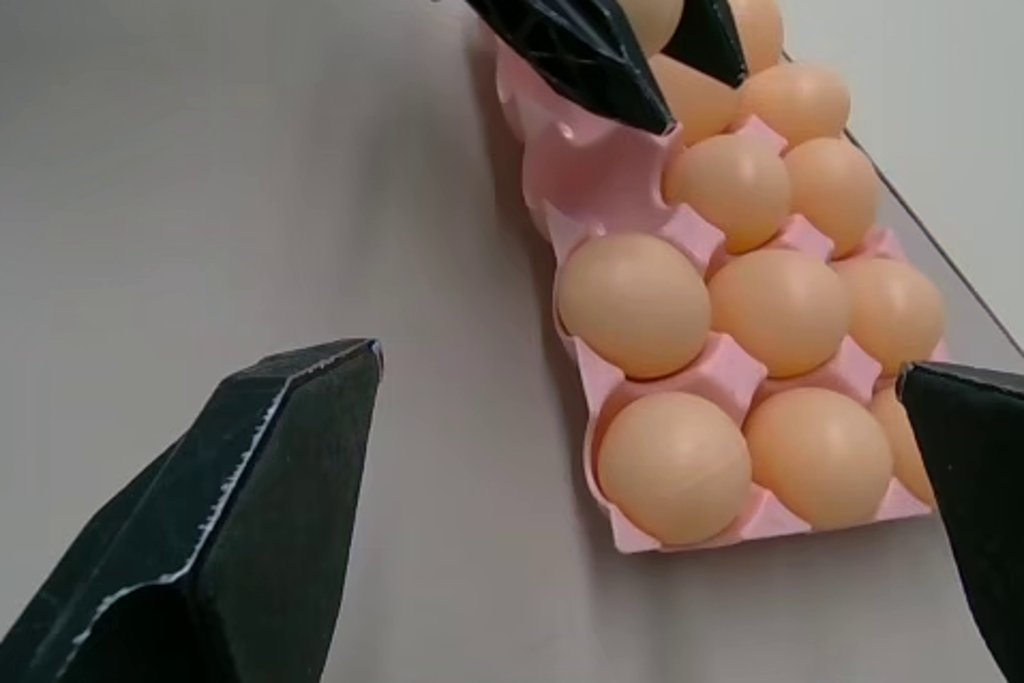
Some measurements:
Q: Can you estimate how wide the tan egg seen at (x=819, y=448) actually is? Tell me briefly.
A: Something like 4.1 centimeters.
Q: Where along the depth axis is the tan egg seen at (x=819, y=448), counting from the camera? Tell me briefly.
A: About 22.7 centimeters from the camera.
